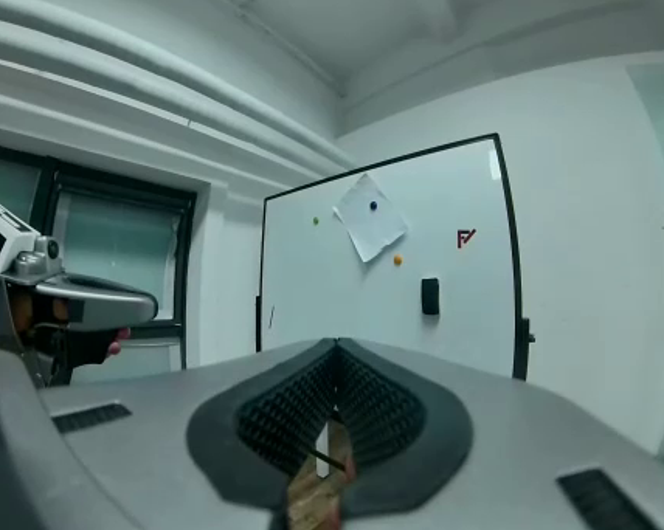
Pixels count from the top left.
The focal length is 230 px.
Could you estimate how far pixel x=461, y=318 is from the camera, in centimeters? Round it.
Approx. 68 cm
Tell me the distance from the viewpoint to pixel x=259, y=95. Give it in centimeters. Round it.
Approx. 139 cm
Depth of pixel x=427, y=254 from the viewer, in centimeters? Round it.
Approx. 75 cm
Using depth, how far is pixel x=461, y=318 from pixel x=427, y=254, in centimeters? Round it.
Approx. 23 cm
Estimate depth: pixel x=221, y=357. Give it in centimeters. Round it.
Approx. 131 cm
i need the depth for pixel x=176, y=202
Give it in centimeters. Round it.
Approx. 132 cm
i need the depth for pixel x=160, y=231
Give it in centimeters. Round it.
Approx. 131 cm
